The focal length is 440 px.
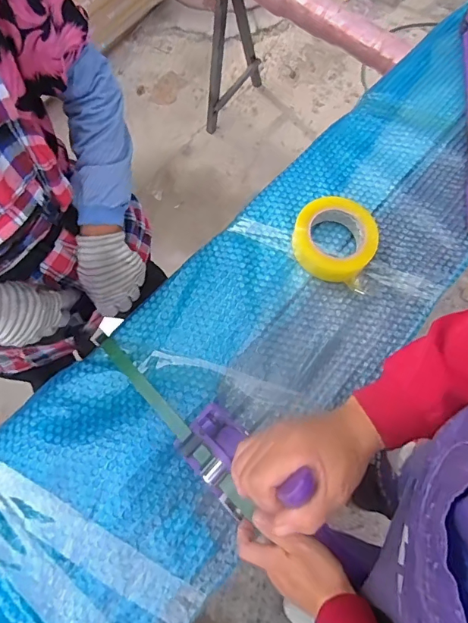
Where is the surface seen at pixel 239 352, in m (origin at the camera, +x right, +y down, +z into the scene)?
(0.008, 0.049, 0.614)

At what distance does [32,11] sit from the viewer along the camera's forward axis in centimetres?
38.2

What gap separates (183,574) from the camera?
1.772 ft

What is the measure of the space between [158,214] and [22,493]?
3.730 ft

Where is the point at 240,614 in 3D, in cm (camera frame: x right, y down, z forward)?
(1.7, 69.7, 117.7)

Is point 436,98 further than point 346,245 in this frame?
Yes

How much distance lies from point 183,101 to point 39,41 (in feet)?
4.613

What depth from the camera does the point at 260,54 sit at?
5.617 ft

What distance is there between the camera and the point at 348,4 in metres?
1.839

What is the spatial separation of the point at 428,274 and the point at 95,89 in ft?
1.733

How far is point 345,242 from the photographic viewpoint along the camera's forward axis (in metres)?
0.669

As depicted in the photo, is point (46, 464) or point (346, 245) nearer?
point (46, 464)

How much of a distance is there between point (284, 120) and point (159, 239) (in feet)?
2.238

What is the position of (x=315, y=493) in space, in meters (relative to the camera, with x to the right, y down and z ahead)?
(0.061, 0.132, 0.357)

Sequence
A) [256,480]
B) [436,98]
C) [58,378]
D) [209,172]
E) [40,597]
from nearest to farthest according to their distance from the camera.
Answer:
[256,480] → [40,597] → [58,378] → [436,98] → [209,172]

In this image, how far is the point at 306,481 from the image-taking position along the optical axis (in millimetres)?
352

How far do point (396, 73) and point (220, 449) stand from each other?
0.734 m

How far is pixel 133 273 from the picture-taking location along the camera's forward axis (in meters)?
0.586

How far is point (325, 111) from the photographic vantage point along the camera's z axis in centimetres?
166.0

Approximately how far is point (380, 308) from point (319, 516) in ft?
1.153

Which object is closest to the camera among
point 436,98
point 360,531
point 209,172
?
point 436,98

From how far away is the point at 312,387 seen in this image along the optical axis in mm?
604

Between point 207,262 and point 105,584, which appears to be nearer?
point 105,584
